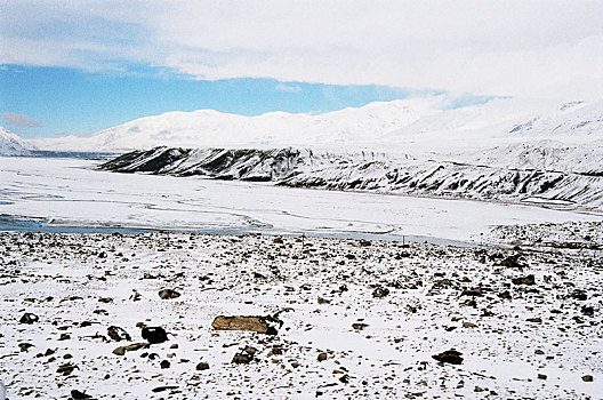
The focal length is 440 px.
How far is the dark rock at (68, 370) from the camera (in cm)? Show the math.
Endpoints: (58, 368), (77, 368)
True size: about 36.7 cm
Apparent size = 77 - 58 = 19 px
Distance = focal length * true size / apparent size = 440 * 36.7 / 19 = 849.9 cm
